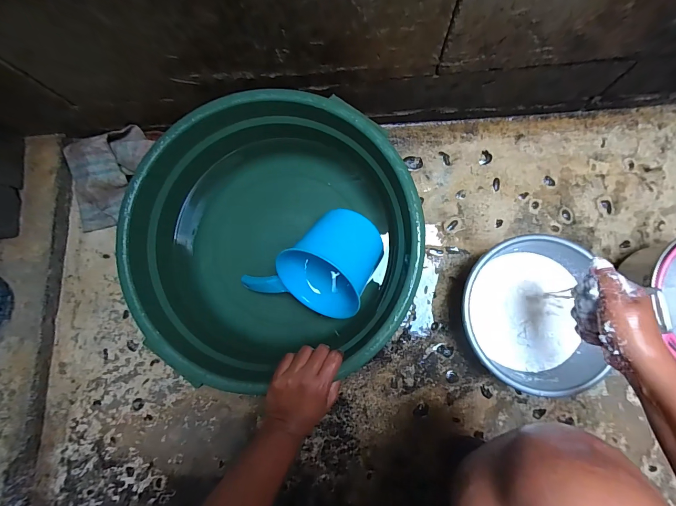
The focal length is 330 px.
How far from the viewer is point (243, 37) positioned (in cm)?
42.5

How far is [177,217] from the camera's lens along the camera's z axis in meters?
0.545

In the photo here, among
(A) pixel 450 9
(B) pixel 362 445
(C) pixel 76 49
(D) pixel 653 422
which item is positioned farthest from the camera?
(B) pixel 362 445

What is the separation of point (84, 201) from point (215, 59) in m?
0.404

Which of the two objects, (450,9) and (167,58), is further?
(167,58)

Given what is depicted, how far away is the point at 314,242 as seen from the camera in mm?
472

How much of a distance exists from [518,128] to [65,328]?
0.962m

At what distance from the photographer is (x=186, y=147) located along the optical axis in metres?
0.508

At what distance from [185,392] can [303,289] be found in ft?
1.080

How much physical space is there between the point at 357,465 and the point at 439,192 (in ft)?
1.716

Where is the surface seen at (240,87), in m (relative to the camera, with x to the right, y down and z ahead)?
(-0.153, -0.261, 0.517)

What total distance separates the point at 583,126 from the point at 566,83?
0.136 metres

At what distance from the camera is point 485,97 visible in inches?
22.32

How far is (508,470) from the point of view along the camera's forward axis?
0.265 meters

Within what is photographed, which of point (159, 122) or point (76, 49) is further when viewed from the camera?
point (159, 122)

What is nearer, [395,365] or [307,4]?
[307,4]

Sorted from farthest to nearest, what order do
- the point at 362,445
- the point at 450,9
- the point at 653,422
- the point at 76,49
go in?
the point at 362,445, the point at 76,49, the point at 450,9, the point at 653,422

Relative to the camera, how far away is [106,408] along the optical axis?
62.0 centimetres

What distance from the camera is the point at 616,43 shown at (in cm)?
44.6

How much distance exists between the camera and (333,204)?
2.059ft

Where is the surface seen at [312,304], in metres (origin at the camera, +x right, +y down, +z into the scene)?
(-0.040, 0.081, 0.516)

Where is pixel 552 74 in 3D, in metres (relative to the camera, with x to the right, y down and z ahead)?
(0.341, -0.284, 0.519)

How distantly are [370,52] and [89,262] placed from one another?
0.644 meters
